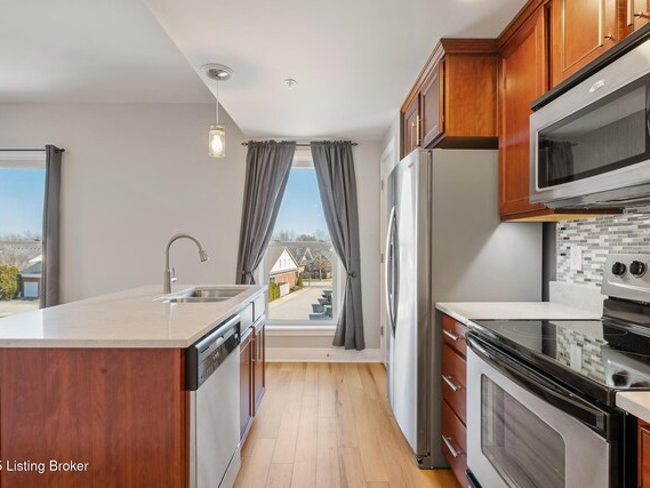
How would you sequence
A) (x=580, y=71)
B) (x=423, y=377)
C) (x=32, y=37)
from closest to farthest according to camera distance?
(x=580, y=71) → (x=423, y=377) → (x=32, y=37)

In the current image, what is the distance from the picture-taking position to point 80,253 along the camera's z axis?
3.96 m

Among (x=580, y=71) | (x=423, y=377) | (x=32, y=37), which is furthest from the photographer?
(x=32, y=37)

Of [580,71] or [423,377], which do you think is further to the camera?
[423,377]

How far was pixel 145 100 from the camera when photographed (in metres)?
3.86

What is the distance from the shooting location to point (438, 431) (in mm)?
2076

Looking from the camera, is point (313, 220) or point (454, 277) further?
point (313, 220)

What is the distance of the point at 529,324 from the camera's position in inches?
60.8

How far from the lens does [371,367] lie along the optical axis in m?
3.84

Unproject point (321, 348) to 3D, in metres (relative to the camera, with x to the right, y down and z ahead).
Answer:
(-0.04, 1.10, 4.04)

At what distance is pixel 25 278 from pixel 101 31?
9.31ft

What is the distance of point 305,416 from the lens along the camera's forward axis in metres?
2.72

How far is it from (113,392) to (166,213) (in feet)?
9.64

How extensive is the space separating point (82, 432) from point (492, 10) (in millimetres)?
2474

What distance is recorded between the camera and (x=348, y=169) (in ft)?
12.9

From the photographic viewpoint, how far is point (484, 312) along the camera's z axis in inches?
71.0

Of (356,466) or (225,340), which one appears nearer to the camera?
(225,340)

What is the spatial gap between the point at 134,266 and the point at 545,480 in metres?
3.92

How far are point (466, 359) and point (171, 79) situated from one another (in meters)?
3.25

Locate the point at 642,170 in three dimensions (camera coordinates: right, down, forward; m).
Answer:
(0.90, -0.21, 1.08)

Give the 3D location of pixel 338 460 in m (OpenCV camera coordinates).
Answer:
(0.08, 1.23, 2.18)

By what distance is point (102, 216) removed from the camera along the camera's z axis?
156 inches

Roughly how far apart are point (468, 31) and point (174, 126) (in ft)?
9.90
